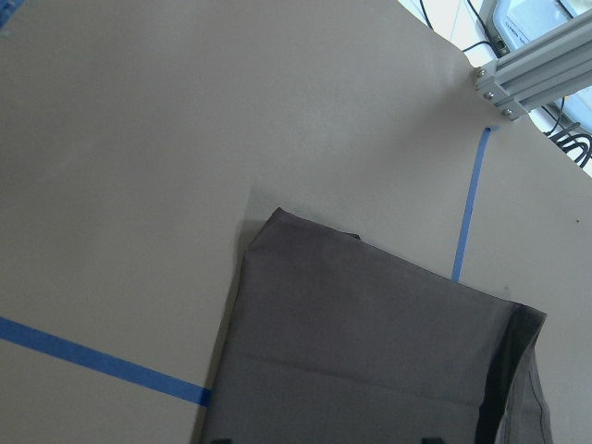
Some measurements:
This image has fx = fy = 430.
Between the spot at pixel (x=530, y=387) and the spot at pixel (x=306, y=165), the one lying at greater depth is the spot at pixel (x=530, y=387).
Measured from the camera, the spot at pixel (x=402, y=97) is 41.1 cm away.
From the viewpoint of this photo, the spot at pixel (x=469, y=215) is 42.9 cm away.
